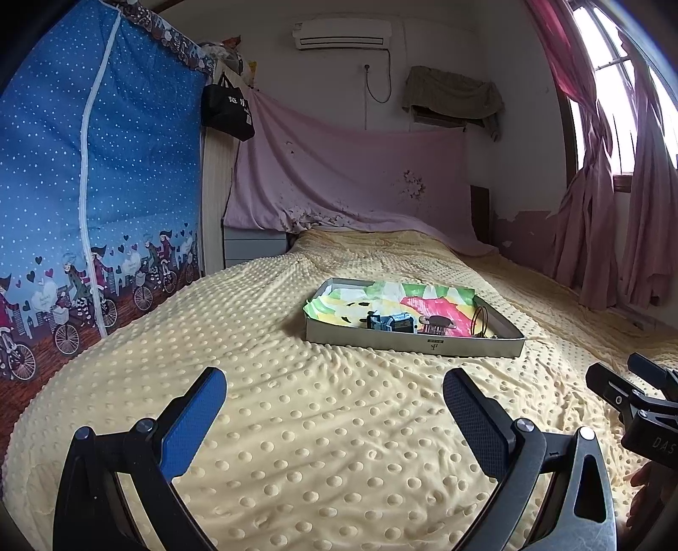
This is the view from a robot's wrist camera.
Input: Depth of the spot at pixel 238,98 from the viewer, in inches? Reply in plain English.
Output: The camera is separated from the spot at pixel 238,98 by 41.7 inches.
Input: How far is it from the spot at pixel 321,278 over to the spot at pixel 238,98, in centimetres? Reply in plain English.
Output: The straight-line distance between the spot at pixel 321,278 and the spot at pixel 238,98 is 122.2 centimetres.
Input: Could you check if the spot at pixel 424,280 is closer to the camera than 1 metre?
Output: yes
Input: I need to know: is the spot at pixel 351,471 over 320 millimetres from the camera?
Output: no
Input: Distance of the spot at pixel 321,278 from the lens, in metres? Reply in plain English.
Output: Along the camera's viewing axis, the spot at pixel 321,278 is 0.652 metres out.
